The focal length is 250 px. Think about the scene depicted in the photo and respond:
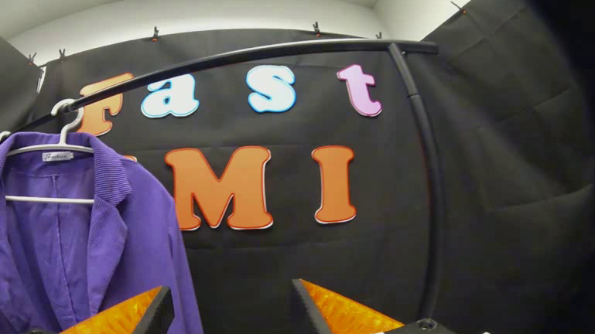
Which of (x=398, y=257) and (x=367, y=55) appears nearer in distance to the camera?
(x=398, y=257)

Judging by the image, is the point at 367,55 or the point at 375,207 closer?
the point at 375,207

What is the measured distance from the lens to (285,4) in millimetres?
1496

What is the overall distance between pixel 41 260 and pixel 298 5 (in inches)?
83.06

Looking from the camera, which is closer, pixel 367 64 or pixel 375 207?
pixel 375 207

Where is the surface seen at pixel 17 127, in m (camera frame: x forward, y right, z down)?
(0.547, -1.221, -0.252)

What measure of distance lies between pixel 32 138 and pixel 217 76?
33.01 inches

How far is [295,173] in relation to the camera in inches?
36.67

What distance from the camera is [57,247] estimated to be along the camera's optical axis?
246 millimetres

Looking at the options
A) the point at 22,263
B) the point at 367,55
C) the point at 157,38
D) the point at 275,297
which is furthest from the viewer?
the point at 367,55

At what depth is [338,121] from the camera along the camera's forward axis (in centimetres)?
103.5

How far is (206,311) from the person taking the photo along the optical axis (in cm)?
73.5

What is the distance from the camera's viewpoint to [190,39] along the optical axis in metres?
1.03

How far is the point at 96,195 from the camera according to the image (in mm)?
289

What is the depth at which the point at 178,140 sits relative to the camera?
0.83 m

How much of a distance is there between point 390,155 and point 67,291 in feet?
3.92

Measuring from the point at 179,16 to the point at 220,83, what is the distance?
98.7 cm

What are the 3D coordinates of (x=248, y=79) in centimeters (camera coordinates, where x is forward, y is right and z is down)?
(100.0, -18.9, -43.4)

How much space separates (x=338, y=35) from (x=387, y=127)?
0.70 m

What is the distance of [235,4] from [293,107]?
1206mm

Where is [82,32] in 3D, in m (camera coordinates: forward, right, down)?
(1.184, -1.653, -1.393)

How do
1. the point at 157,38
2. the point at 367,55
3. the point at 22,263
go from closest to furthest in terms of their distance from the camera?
1. the point at 22,263
2. the point at 157,38
3. the point at 367,55

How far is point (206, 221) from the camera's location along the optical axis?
80.0cm
